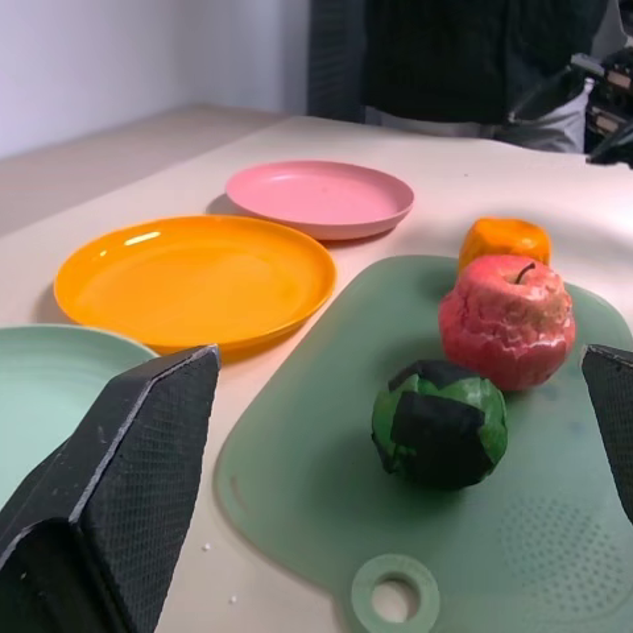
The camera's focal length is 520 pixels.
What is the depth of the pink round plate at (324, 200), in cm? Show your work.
True size ≈ 18.5 cm
Edge pixels: (232, 200), (413, 200)
Size in the image = 413 - 232 = 181 px
Distance = focal length · true size / size in the image = 520 · 18.5 / 181 = 53.1 cm
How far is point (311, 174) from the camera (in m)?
0.619
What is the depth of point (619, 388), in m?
0.083
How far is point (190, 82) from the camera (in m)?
0.930
